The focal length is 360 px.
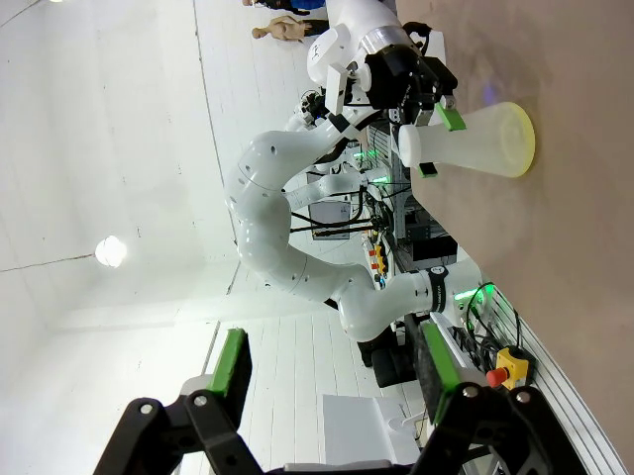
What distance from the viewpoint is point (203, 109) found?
378.7cm

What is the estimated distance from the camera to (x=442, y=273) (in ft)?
2.96

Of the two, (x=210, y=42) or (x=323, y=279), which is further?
(x=210, y=42)

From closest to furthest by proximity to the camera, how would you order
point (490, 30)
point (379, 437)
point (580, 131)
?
1. point (580, 131)
2. point (490, 30)
3. point (379, 437)

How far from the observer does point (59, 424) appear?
208.9 centimetres

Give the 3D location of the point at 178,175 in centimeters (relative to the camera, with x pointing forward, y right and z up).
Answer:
(403.3, -168.9, 79.8)

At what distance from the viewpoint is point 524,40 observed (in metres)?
0.35

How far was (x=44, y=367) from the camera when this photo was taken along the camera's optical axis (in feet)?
8.72

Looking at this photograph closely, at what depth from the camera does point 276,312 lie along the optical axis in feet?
11.60

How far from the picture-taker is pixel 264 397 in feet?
8.29

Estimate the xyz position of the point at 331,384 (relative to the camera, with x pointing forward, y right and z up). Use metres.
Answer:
(2.643, 0.093, -1.110)

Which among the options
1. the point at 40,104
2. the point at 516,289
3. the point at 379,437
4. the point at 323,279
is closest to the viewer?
the point at 516,289

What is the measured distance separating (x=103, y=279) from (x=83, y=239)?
602 mm

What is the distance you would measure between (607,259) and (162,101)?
4.30m

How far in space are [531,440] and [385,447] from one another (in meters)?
1.27

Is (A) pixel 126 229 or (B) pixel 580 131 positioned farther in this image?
(A) pixel 126 229

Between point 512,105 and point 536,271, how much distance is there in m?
0.23

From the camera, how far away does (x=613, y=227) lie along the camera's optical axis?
27.0cm

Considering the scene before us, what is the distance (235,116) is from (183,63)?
2.910 ft

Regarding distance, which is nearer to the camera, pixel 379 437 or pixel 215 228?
pixel 379 437

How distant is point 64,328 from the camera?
10.667 ft

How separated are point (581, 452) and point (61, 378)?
3.69 m

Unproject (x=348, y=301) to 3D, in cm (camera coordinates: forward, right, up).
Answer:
(86.1, 7.0, -14.4)
